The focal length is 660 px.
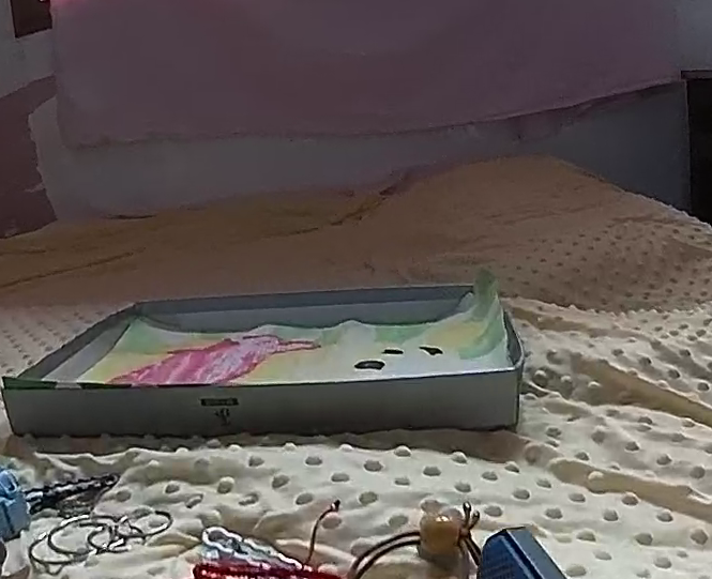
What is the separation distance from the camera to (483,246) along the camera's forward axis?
0.85m

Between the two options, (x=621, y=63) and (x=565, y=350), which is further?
(x=621, y=63)

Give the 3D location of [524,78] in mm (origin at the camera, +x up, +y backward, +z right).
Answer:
(420, -1256, 353)

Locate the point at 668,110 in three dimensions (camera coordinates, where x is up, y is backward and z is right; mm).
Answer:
(379, -1256, 681)

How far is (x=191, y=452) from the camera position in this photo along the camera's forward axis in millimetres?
355

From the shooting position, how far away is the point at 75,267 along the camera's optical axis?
47.40 inches

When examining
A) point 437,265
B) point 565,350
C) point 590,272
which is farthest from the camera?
point 437,265

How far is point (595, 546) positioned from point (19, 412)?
0.37 meters

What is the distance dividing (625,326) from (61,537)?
0.41m

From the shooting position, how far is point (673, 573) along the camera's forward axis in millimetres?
239

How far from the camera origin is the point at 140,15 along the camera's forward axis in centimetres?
128.1

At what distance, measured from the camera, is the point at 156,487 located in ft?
1.10

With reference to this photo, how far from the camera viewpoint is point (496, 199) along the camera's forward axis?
100.2 centimetres

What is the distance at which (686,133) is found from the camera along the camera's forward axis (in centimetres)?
125.2

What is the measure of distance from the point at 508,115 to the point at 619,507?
3.591 ft

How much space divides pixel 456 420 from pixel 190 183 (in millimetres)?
1128

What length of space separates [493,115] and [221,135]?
0.56 meters

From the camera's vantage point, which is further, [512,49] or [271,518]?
[512,49]

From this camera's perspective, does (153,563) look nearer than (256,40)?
Yes

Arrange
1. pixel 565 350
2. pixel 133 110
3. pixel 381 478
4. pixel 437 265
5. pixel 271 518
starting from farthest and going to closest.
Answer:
pixel 133 110
pixel 437 265
pixel 565 350
pixel 381 478
pixel 271 518

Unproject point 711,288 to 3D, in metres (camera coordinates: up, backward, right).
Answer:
(0.009, -0.625, 0.380)

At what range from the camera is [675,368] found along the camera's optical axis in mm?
400

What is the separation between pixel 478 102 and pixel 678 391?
100.3 cm
